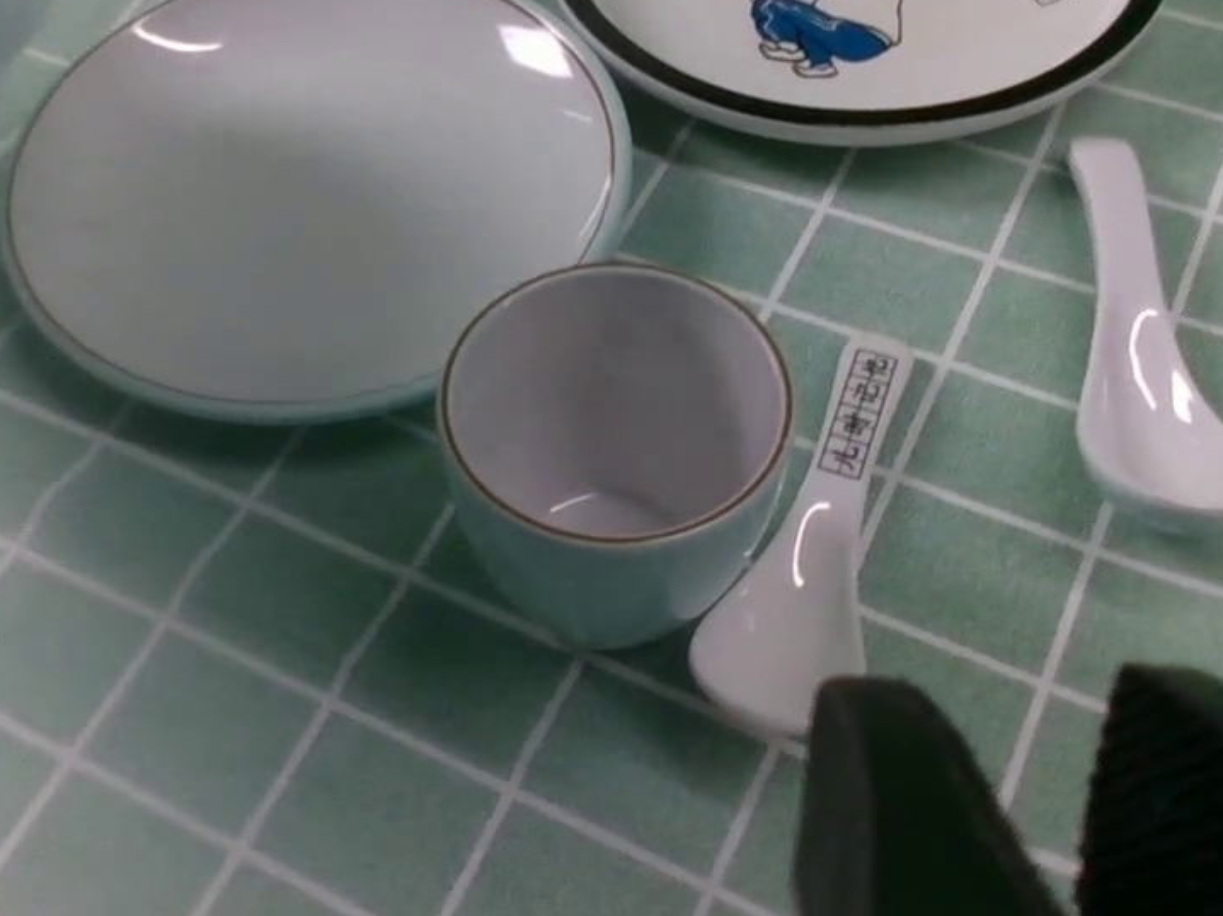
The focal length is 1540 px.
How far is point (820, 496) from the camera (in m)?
0.378
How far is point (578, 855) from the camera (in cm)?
33.9
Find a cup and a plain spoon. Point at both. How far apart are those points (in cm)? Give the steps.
Cup: at (614, 395), depth: about 37.2 cm
Plain spoon: at (1174, 467), depth: about 36.7 cm
Difference in the image plane: about 13.3 cm
Depth difference = 37.2 - 36.7 = 0.5 cm
Distance = sqrt(difference in the image plane^2 + depth difference^2) = sqrt(13.3^2 + 0.5^2) = 13.3 cm
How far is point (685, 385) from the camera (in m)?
0.357
